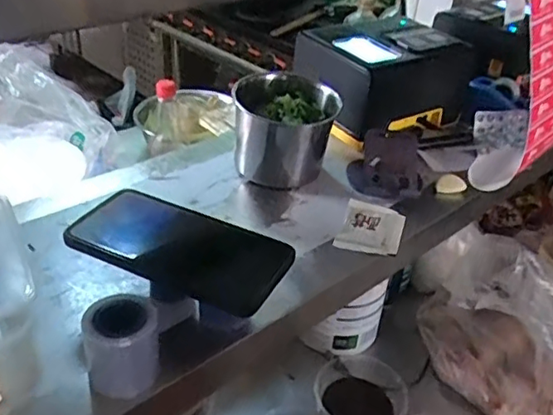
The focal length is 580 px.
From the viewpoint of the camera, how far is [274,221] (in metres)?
0.58

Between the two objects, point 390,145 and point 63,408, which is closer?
point 63,408

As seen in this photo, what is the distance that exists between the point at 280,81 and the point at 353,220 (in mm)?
176

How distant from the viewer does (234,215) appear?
58.4 centimetres

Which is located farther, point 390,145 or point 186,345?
point 390,145

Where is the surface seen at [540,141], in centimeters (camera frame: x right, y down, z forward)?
(22.6, -5.6, 50.1)

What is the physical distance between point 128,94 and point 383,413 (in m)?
1.68

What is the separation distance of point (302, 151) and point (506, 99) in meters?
0.31

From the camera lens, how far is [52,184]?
757 millimetres

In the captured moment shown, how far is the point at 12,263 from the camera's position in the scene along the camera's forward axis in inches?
18.03

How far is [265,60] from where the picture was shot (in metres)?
1.75

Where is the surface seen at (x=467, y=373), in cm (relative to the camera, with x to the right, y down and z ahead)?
(24.9, 21.7, 76.3)

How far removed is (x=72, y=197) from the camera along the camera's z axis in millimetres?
609

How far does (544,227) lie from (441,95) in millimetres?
427

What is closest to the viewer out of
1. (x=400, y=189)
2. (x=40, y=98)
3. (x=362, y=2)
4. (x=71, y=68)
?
(x=400, y=189)

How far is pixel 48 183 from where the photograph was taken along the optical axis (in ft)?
2.47

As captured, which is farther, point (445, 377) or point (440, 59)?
point (445, 377)

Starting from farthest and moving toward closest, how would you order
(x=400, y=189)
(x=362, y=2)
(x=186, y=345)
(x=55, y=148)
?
1. (x=362, y=2)
2. (x=55, y=148)
3. (x=400, y=189)
4. (x=186, y=345)

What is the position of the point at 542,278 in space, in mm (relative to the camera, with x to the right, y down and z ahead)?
(327, 87, 721)

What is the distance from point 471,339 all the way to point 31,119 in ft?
2.38

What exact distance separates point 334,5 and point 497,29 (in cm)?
80.8

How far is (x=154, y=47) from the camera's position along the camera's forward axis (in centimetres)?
219.7

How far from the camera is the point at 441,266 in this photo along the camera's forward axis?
2.960 ft
